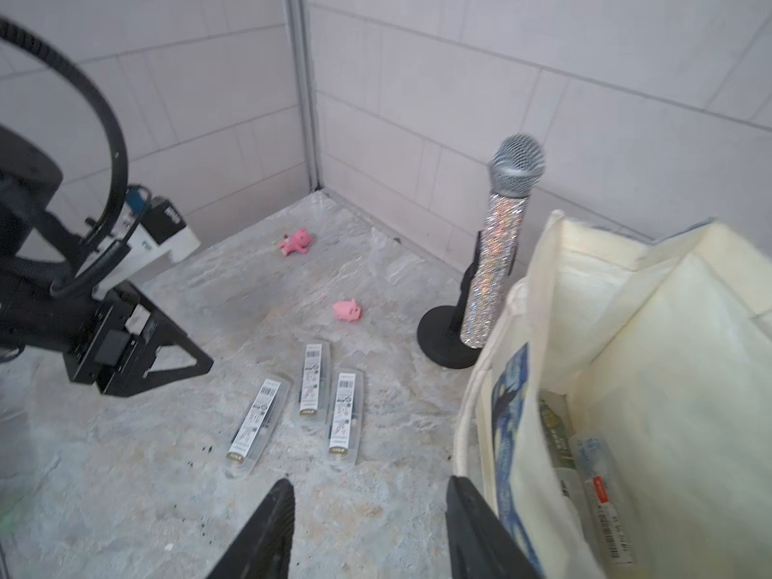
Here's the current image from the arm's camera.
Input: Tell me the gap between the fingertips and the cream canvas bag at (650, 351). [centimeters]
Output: 36.1cm
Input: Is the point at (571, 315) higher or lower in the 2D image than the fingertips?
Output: higher
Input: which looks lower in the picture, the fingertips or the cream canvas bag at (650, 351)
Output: the fingertips
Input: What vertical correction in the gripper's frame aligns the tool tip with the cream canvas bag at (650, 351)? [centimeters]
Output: 9.4cm down
